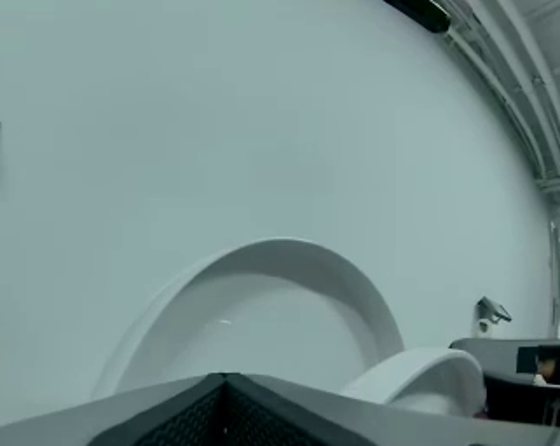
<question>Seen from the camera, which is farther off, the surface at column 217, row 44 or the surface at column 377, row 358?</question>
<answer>the surface at column 217, row 44</answer>
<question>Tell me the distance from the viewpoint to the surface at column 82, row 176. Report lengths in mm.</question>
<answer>353 mm</answer>
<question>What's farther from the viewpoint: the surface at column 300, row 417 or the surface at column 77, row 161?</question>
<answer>the surface at column 77, row 161</answer>
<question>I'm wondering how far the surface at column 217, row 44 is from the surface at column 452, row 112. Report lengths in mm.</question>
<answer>1089 mm</answer>
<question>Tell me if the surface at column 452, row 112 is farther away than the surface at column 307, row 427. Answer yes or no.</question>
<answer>yes</answer>
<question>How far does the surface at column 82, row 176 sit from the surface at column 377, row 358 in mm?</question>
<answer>508 mm</answer>
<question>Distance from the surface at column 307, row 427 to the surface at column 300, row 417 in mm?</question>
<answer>6 mm</answer>
